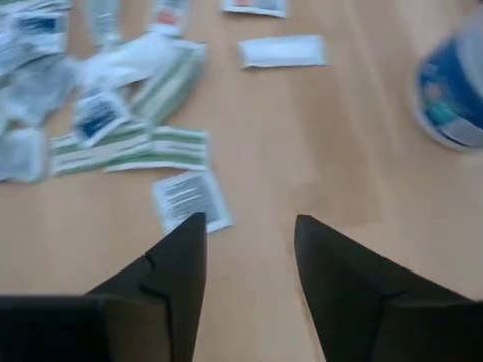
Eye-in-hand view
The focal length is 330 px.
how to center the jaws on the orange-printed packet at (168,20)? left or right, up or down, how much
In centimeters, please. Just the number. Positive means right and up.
(-6.2, +8.9)
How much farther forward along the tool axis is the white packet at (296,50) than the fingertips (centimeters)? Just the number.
24.5
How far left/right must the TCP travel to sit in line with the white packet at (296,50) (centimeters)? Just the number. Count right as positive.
+6.1
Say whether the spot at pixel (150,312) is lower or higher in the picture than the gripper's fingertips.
lower
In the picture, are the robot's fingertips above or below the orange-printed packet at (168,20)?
below
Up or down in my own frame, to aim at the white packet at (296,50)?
up
